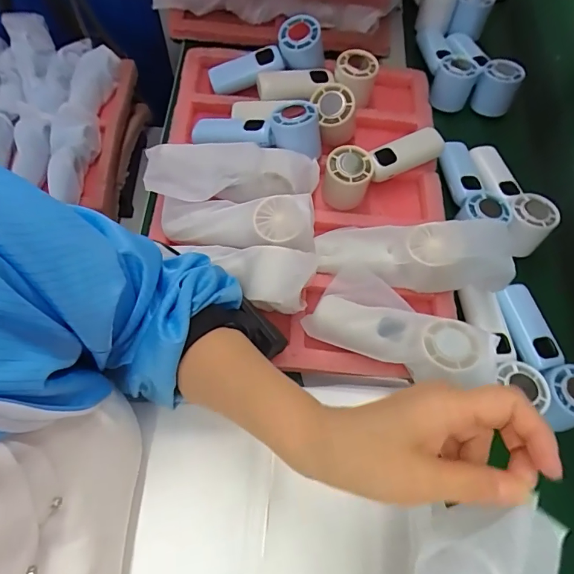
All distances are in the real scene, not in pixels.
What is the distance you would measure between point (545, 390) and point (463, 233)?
0.170 meters

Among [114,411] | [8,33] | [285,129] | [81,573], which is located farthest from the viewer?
[8,33]

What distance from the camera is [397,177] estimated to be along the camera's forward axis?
0.506 meters

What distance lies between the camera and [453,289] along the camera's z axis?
43.2cm

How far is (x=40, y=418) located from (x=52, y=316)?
5.5 centimetres

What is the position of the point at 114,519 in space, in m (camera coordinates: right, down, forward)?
(-0.121, 0.164, 0.289)

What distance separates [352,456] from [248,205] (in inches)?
10.82

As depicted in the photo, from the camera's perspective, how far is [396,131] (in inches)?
21.76

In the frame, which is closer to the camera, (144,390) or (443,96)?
(144,390)

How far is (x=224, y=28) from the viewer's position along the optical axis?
60.1cm

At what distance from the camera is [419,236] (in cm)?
41.9

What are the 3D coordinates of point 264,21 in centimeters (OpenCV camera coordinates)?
(-3.7, -43.1, 65.3)

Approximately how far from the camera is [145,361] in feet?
0.989

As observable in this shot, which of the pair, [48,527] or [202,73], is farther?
[202,73]

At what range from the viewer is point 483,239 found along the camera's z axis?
382 mm

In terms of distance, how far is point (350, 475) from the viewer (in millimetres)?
235

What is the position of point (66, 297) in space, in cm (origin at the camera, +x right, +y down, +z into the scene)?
(-12.4, 0.6, 22.9)

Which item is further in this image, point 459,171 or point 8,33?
point 8,33

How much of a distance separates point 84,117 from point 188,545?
2.166 ft

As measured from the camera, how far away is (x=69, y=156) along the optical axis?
68.1 cm

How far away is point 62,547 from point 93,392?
9.0 centimetres

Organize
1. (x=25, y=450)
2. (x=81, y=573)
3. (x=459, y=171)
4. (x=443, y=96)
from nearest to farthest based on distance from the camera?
1. (x=25, y=450)
2. (x=81, y=573)
3. (x=459, y=171)
4. (x=443, y=96)

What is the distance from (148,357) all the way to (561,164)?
76.4cm
